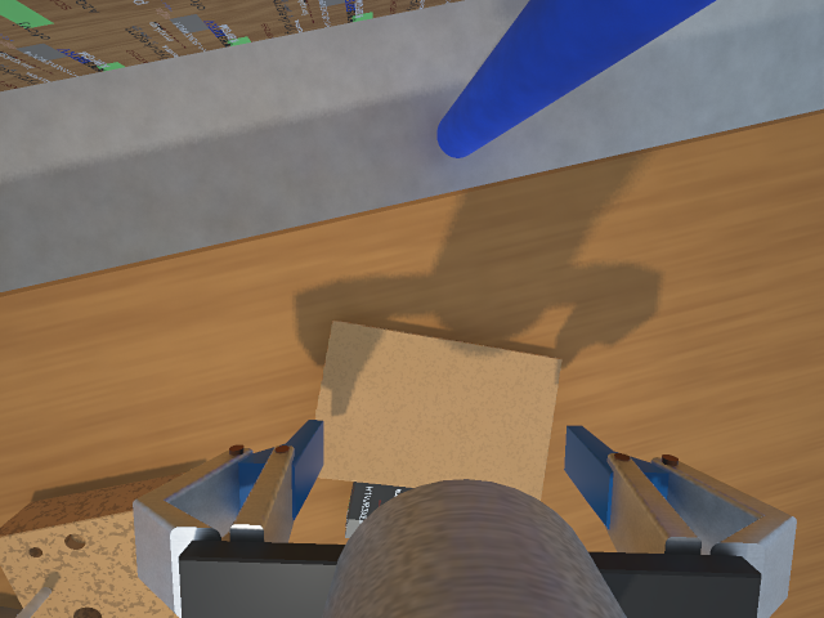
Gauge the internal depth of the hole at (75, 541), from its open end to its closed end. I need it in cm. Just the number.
0.4
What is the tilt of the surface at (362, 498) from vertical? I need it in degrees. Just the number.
90
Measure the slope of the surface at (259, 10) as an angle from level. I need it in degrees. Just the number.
90
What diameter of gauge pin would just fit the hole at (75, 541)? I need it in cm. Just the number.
0.9
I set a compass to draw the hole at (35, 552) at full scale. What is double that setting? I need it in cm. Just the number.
0.6
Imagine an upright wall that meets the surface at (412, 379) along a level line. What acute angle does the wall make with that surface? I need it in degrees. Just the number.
75
